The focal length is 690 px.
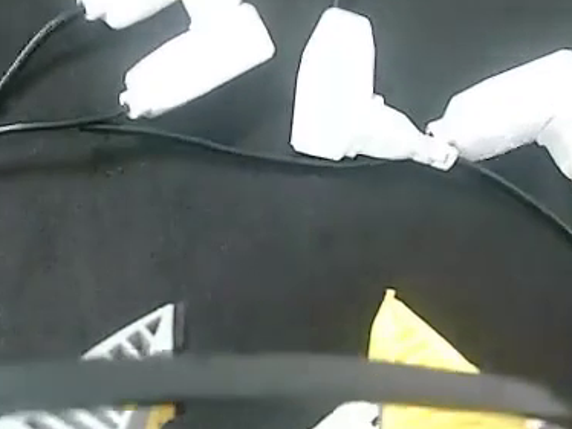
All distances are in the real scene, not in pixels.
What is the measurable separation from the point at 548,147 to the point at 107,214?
163 millimetres

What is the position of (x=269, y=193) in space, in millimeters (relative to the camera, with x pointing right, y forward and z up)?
(-6, 251, 8)

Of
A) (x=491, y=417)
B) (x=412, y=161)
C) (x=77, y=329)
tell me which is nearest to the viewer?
(x=491, y=417)

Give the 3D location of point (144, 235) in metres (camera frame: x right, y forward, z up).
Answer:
(-0.048, 0.234, -0.007)

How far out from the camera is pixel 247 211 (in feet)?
0.808

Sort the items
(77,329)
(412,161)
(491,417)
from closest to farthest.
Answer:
(491,417), (77,329), (412,161)

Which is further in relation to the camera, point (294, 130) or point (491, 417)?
point (294, 130)

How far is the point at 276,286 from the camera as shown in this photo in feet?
0.778

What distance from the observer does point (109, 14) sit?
0.253 metres

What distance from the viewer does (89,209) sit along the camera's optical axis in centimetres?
23.3

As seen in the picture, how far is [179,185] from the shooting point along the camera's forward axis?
9.61 inches

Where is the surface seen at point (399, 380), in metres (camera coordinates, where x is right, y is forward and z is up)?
(0.016, 0.100, -0.024)

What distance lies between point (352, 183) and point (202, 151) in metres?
0.057

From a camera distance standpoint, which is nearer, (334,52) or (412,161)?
(334,52)

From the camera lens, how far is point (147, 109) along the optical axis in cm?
23.3

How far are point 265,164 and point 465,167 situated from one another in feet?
0.255

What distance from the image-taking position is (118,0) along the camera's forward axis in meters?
0.251

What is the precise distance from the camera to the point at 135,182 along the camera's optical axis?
241 mm

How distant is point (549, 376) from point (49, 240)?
0.175 meters

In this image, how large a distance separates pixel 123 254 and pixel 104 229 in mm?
11

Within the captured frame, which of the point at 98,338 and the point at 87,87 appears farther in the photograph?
the point at 87,87

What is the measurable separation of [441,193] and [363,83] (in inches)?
2.11

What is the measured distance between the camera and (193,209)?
0.242m
